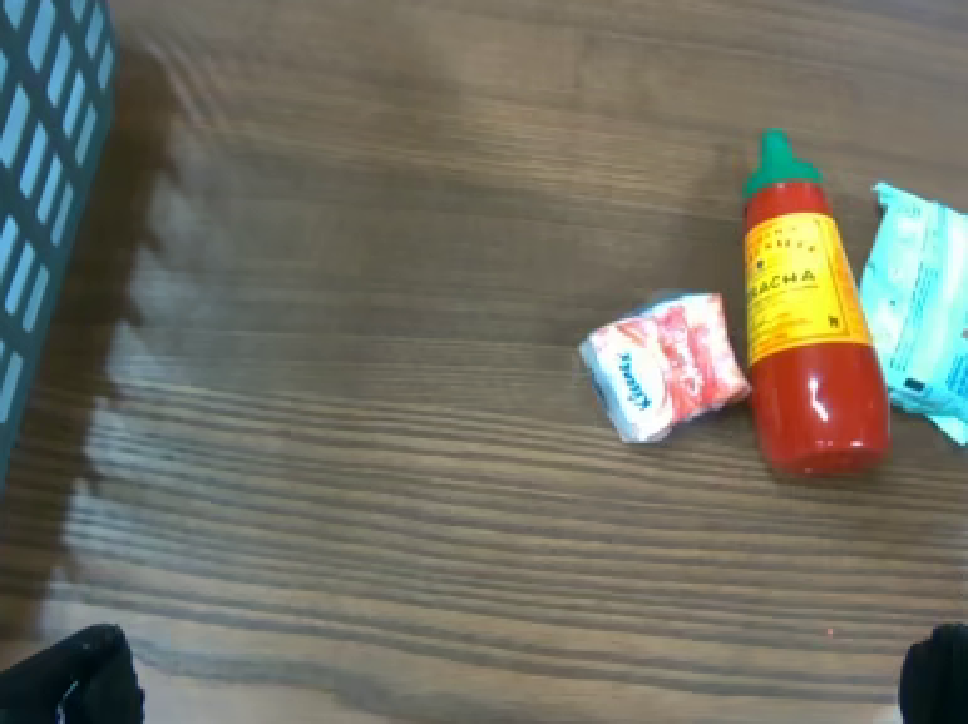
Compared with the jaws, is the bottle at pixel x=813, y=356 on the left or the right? It's right for the bottle at pixel x=813, y=356.
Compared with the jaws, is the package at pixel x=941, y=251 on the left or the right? It's right for the package at pixel x=941, y=251.
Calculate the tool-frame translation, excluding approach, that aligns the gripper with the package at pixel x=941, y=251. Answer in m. Shift 0.210 metres to the right and 0.051 metres down.
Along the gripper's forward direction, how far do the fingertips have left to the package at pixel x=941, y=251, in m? Something like 0.333 metres.
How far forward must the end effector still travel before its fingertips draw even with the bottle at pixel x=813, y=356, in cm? Around 26.2 centimetres to go.
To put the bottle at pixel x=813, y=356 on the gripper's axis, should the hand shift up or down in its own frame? In the end effector's frame, the vertical direction toward the bottle at pixel x=813, y=356 is down.
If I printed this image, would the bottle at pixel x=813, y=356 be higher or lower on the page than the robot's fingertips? The bottle at pixel x=813, y=356 is higher in the image.
